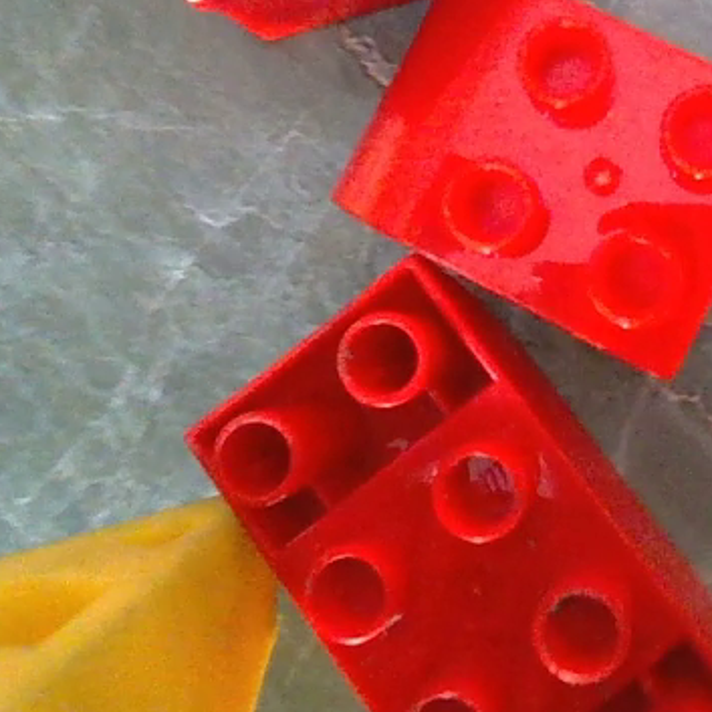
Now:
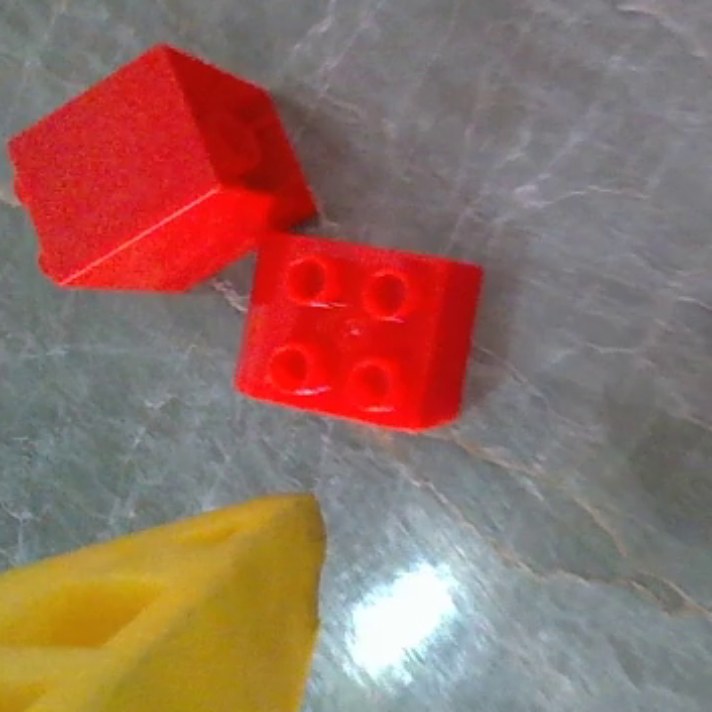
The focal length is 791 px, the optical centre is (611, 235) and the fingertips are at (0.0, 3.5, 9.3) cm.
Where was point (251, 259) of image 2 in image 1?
[418, 7]
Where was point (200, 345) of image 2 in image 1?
[308, 134]
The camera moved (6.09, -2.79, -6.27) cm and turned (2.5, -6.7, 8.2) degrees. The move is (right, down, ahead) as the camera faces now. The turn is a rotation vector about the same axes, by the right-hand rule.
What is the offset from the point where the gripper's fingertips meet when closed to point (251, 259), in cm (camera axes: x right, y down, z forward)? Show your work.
Same point in image 1: (418, 7)
Lens distortion: small
Without the rotation = (418, 7) rotated by (-2.5, 6.7, -8.2) degrees = (488, 71)
Shift in x = 488 - 251 = 237 px
Pixels from centre = 488 - 611 = -123 px
Depth = (focal length × move right - pixels from centre × move ahead) / shift = (791 × 6.09 - (-123) × (-6.27)) / 237 = (4817.19 - 771.21) / 237 = 4045.98 / 237 = 17.1 cm
Right of the camera = (x - centre x) × depth / focal length = (251 - 611) × 17.1 / 791 = -7.8 cm
Down from the camera = (y - centre y) × depth / focal length = (259 - 235) × 17.1 / 791 = 0.5 cm
From the fingertips = (right, down, depth) - fingertips = (-7.8, 0.5, 17.1) - (0.0, 3.5, 9.3) = (-7.8, -3.0, 7.8) cm
Is that point where the fingertips would close? no
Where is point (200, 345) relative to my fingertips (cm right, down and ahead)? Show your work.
Same point in image 1: (308, 134)
Lens distortion: small
Without the rotation = (308, 134) rotated by (-2.5, 6.7, -8.2) degrees = (402, 208)
Shift in x = 402 - 200 = 202 px
Pixels from centre = 402 - 611 = -209 px
Depth = (focal length × move right - pixels from centre × move ahead) / shift = (791 × 6.09 - (-209) × (-6.27)) / 202 = (4817.19 - 1310.43) / 202 = 3506.76 / 202 = 17.4 cm
Right of the camera = (x - centre x) × depth / focal length = (200 - 611) × 17.4 / 791 = -9.0 cm
Down from the camera = (y - centre y) × depth / focal length = (345 - 235) × 17.4 / 791 = 2.4 cm
From the fingertips = (right, down, depth) - fingertips = (-9.0, 2.4, 17.4) - (0.0, 3.5, 9.3) = (-9.0, -1.1, 8.1) cm
Is that point where the fingertips would close? no
